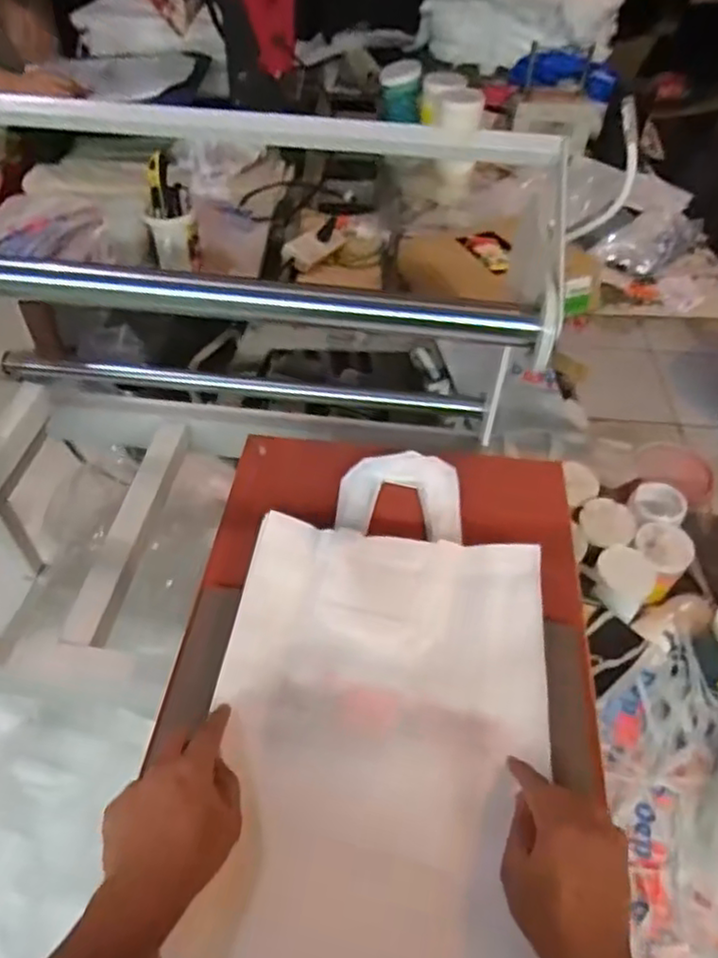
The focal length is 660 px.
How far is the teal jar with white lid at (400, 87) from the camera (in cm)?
155.0
